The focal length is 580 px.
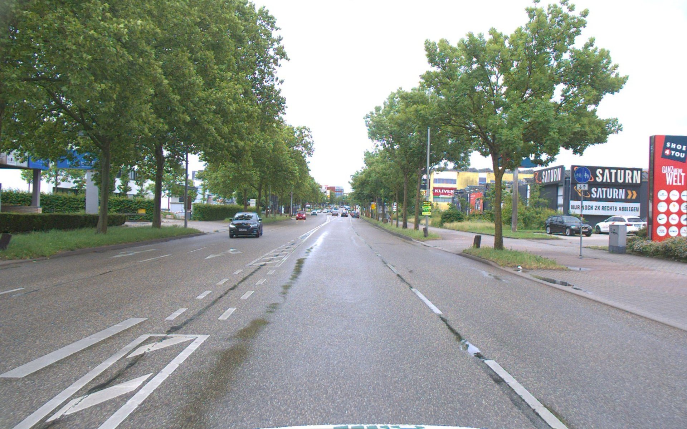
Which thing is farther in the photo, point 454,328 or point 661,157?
point 661,157

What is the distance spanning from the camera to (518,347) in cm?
686

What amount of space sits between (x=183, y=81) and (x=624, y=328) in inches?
791

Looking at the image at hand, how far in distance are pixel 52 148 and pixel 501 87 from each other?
991 inches

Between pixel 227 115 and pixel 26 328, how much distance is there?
20446 millimetres

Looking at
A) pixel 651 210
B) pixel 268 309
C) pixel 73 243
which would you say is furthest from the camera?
pixel 651 210

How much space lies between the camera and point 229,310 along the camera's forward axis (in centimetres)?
881

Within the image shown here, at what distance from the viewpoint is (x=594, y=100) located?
1945 centimetres

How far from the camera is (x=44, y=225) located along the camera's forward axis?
29.4 m

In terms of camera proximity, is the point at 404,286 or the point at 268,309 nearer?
the point at 268,309

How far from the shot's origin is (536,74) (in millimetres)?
18850

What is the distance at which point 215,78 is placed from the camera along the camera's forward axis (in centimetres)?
2669

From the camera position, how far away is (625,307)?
986 cm

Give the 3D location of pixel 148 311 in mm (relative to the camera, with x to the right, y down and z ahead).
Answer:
(-3034, 1444, 8734)

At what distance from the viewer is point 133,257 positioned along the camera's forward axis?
19034 mm

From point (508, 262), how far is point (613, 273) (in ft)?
10.8

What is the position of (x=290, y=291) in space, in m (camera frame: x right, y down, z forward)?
(-1.16, 1.49, 11.26)

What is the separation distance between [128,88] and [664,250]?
1969 cm

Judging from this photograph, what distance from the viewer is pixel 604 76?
18956mm

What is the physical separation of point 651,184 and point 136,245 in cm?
2163

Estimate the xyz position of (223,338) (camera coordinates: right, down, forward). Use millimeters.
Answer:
(-1505, 1454, 6940)

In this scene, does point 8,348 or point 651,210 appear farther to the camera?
point 651,210

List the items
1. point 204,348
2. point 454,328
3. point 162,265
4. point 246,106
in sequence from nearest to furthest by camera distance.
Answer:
point 204,348
point 454,328
point 162,265
point 246,106
